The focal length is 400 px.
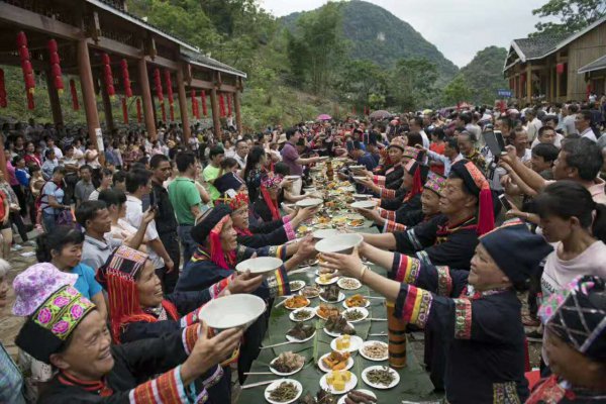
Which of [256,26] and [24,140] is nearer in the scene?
[24,140]

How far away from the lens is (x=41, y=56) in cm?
1326

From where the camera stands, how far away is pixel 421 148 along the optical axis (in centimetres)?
597

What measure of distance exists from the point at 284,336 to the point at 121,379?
5.37 ft

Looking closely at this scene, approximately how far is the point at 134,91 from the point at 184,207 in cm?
1829

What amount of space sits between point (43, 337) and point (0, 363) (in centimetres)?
73

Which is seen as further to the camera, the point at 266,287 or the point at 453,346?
the point at 266,287

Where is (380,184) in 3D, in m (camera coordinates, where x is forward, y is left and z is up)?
(6.59, -1.28, 0.29)

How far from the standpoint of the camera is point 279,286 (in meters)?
3.17

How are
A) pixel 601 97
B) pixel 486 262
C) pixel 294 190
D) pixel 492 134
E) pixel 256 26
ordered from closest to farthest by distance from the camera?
pixel 486 262 → pixel 492 134 → pixel 294 190 → pixel 601 97 → pixel 256 26

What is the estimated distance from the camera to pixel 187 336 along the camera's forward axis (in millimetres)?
2117

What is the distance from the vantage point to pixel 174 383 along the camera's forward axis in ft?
5.76

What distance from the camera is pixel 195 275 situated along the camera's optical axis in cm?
308

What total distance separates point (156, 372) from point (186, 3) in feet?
127

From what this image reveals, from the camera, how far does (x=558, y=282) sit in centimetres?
236

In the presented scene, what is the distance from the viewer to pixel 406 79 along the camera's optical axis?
4700cm

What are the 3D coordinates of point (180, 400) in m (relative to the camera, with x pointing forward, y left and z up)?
(1.75, 0.54, -0.87)

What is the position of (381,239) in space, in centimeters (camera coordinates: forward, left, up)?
(355, -70, -34)

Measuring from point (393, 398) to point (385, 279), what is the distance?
3.37 ft

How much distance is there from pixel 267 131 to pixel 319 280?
20.6m

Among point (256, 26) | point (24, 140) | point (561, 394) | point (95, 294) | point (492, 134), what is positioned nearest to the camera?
point (561, 394)

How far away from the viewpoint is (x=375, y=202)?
4848 mm

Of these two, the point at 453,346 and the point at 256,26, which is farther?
the point at 256,26
